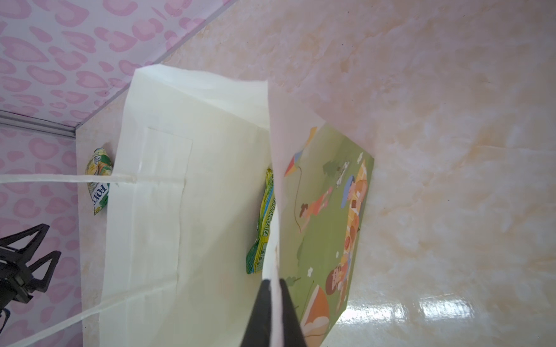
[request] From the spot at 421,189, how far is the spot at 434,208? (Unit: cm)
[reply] About 2.7 cm
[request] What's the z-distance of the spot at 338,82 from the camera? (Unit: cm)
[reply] About 34.2 cm
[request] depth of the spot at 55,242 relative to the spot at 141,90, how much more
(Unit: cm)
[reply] About 51.5 cm
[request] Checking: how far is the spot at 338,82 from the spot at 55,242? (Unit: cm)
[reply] About 93.6 cm
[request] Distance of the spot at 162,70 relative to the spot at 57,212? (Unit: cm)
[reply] About 88.0 cm
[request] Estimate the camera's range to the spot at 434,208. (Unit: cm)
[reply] About 27.8 cm
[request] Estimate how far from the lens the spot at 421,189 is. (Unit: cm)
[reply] About 28.6 cm
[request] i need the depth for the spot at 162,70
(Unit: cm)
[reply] About 13.0 cm
